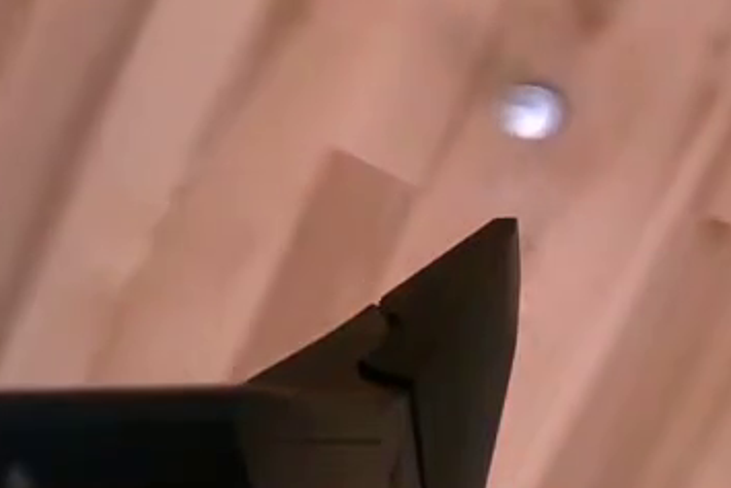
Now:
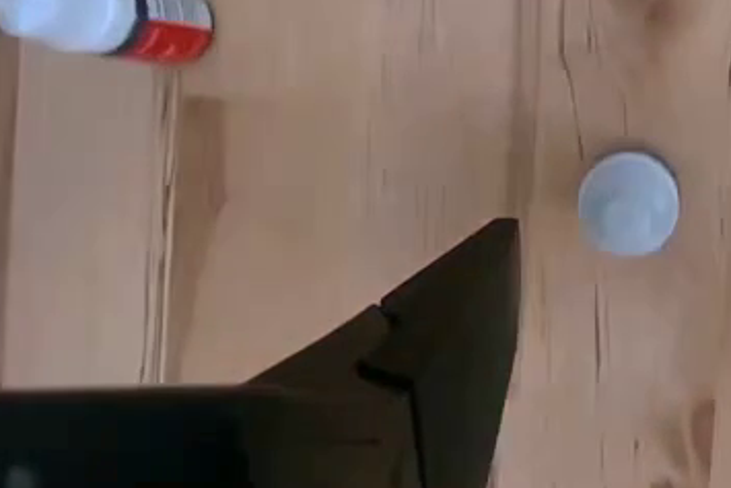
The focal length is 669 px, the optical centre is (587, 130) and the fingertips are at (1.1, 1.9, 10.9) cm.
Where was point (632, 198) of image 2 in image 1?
[533, 107]
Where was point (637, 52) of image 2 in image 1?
[568, 36]
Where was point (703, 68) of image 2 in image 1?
[601, 59]
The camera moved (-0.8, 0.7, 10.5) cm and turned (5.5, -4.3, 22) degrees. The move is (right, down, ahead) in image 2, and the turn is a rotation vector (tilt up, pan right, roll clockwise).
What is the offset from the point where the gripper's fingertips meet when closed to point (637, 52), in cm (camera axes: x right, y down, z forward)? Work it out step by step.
In image 1: (568, 36)
Lens distortion: small
Corrected for the turn = (568, 36) rotated by (-5.5, 4.3, -22) degrees = (596, 104)
Disparity in y = 104 - 52 = 52 px
Pixels from centre = 104 - 130 = -26 px
Depth = (focal length * move down - pixels from centre * move ahead) / disparity = (669 * 0.7 - (-26) * 10.5) / 52 = (468.3 - (-273)) / 52 = 741.3 / 52 = 14.3 cm
Right of the camera = (x - centre x) * depth / focal length = (637 - 587) * 14.3 / 669 = 1.1 cm
Down from the camera = (y - centre y) * depth / focal length = (52 - 130) * 14.3 / 669 = -1.7 cm
From the fingertips = (right, down, depth) - fingertips = (1.1, -1.7, 14.3) - (1.1, 1.9, 10.9) = (0.0, -3.6, 3.4) cm
Between the fingers? no
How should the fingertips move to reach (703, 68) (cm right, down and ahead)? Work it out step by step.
In image 1: (601, 59)
Lens distortion: small
Corrected for the turn = (601, 59) rotated by (-5.5, 4.3, -22) degrees = (635, 112)
Disparity in x = 635 - 703 = -68 px
Pixels from centre = 635 - 587 = 48 px
Depth = (focal length * move right - pixels from centre * move ahead) / disparity = (669 * (-0.8) - 48 * 10.5) / (-68) = (-535.2 - 504) / (-68) = -1039.2 / (-68) = 15.3 cm
Right of the camera = (x - centre x) * depth / focal length = (703 - 587) * 15.3 / 669 = 2.7 cm
Down from the camera = (y - centre y) * depth / focal length = (68 - 130) * 15.3 / 669 = -1.4 cm
From the fingertips = (right, down, depth) - fingertips = (2.7, -1.4, 15.3) - (1.1, 1.9, 10.9) = (1.6, -3.3, 4.4) cm
Between the fingers? no
